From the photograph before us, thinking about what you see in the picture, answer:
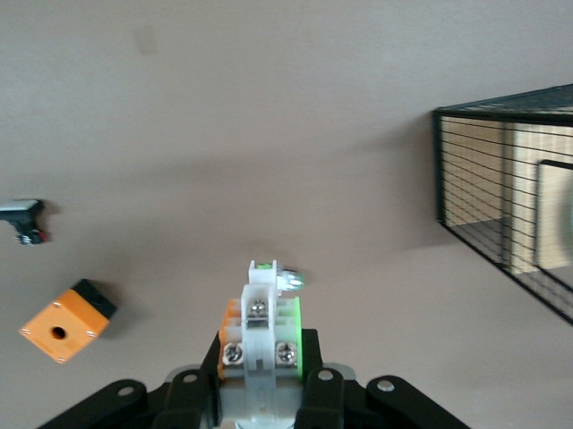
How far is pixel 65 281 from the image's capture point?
1.685ft

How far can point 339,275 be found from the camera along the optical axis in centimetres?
51.8

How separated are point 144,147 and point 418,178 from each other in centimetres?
36.7

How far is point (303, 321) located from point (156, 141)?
0.339 m

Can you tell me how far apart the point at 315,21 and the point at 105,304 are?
485 millimetres

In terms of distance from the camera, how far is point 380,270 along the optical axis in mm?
516

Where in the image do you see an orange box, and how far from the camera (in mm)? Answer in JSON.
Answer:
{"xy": [66, 320], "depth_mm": 460}

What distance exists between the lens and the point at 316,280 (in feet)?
1.703

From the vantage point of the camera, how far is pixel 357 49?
1.371 ft

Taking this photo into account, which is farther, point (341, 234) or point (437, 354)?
point (437, 354)

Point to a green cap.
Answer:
(278,278)

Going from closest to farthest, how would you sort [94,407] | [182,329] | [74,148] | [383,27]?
[94,407] < [383,27] < [74,148] < [182,329]

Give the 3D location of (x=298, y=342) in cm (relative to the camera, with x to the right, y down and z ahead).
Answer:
(0.3, 4.7, 13.0)

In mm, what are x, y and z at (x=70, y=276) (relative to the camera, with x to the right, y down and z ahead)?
(-325, 87, 511)

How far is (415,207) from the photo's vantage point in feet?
1.589

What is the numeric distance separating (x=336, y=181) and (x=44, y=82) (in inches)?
15.23

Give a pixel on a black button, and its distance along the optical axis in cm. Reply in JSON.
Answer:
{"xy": [24, 218], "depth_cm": 44.8}

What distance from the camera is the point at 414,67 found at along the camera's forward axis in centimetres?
42.5

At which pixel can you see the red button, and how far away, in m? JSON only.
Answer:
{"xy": [37, 237], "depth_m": 0.475}

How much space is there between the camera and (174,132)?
44.6cm

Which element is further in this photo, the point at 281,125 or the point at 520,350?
the point at 520,350
